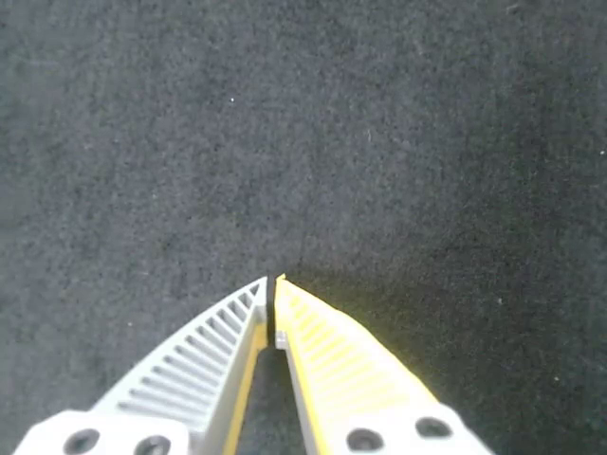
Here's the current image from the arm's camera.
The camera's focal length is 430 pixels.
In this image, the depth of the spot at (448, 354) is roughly 0.133 m.
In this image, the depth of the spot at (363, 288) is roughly 0.134 m.
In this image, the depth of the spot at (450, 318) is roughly 0.134 m.
